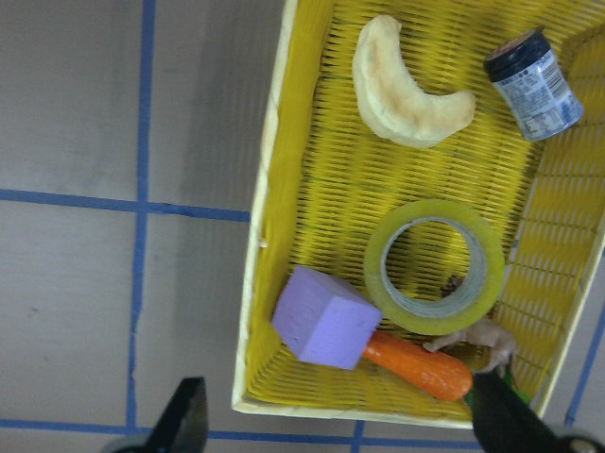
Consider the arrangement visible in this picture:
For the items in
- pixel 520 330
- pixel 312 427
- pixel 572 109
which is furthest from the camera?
pixel 312 427

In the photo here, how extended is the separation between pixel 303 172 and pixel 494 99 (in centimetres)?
18.2

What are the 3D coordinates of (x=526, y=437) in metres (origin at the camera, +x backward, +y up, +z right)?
(-0.111, -0.053, 0.056)

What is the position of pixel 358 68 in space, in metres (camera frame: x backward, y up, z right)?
(-0.340, 0.124, 0.043)

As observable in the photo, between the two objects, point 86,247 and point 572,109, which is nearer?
point 572,109

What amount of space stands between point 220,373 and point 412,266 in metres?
0.219

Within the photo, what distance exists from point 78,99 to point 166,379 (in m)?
0.276

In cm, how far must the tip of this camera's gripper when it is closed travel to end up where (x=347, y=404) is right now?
24.9

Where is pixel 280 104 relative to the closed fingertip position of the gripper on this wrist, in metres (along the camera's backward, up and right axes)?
(-0.160, 0.148, -0.029)

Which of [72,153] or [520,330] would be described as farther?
[520,330]

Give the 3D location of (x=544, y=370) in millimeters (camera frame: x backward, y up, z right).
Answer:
(-391, -128, 215)

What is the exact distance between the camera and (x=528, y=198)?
41.7 cm

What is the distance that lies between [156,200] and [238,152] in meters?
0.086

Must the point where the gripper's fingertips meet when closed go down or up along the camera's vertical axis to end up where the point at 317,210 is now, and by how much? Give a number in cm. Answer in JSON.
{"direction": "up", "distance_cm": 7.3}

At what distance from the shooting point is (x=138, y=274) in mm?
410

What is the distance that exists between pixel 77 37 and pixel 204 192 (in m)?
0.160

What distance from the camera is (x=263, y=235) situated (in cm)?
34.3

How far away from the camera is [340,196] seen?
400 mm

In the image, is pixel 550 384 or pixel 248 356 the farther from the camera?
pixel 550 384

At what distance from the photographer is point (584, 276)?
368 millimetres

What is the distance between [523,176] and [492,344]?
16.0 cm

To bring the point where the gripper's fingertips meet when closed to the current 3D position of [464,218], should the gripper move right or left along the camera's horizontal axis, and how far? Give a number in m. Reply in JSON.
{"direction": "right", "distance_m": 0.116}

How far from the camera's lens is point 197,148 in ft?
1.264

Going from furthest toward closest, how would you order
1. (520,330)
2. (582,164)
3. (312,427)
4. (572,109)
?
1. (312,427)
2. (520,330)
3. (582,164)
4. (572,109)

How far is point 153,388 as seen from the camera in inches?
17.37

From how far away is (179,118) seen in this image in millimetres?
378

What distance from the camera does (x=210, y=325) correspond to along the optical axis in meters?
0.429
